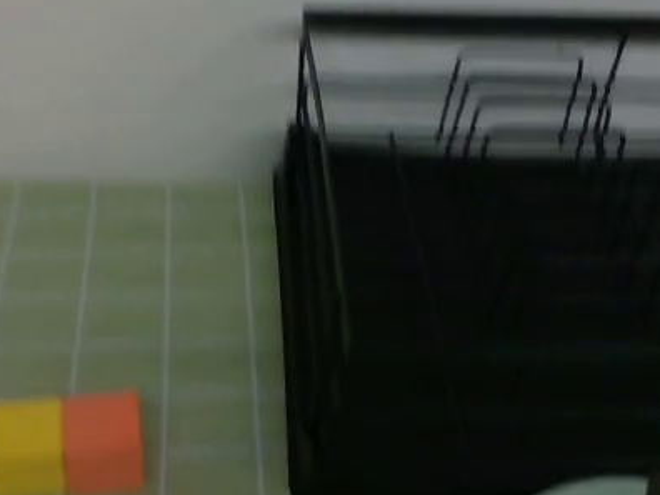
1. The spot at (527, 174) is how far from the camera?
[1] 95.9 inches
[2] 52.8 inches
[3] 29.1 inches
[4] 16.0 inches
3
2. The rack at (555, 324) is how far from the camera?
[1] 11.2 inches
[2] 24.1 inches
2
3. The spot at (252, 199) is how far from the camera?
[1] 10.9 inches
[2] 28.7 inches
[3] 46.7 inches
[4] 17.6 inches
2
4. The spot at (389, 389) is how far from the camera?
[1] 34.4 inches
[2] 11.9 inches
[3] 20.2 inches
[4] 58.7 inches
3
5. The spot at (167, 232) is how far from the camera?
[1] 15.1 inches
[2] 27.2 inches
2
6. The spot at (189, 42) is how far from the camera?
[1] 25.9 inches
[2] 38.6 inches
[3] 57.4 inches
1
